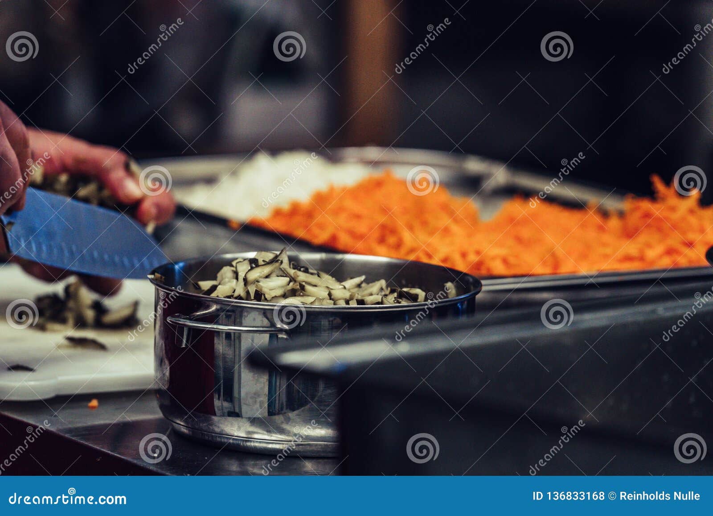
Q: What's the distance to the pot handle from the camera position? Answer in a sentence.
A: The image puts the pot handle at a depth of 74.8 cm.
Q: Tell me the distance from the camera to the pot rim. Answer in a sentence.
A: The depth of the pot rim is 74.4 cm.
Q: What depth would a depth sensor at the camera report for the point at (482, 379)? Answer in a sentence.
A: The depth of the point at (482, 379) is 69.3 cm.
Q: How much distance separates the camera from the point at (586, 401)? Answer in a sentence.
A: The point at (586, 401) has a depth from the camera of 75.0 cm.
Q: What is the distance between the camera and the point at (536, 335)? Answer in a sentence.
A: Looking through the camera, the point at (536, 335) is about 72.2 cm away.
Q: How far from the camera would you say the point at (545, 438) is? Answer in a sentence.
A: The estimated depth of the point at (545, 438) from the camera is 71.5 cm.
Q: For the log: distance between the pot handle at (217, 328) and the pot rim at (321, 307)? Answer in a sentence.
A: The estimated distance from the pot rim at (321, 307) to the pot handle at (217, 328) is 6.6 cm.
